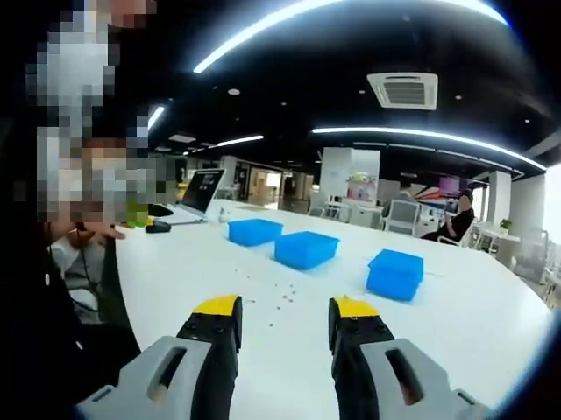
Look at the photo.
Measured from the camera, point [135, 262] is 294 mm away.
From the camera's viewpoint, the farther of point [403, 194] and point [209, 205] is point [403, 194].
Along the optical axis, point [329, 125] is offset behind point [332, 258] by 3313 mm.
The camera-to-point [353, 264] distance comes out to 472 mm.
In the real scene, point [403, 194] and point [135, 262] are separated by 2961 mm, point to point.
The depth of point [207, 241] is 528 mm.
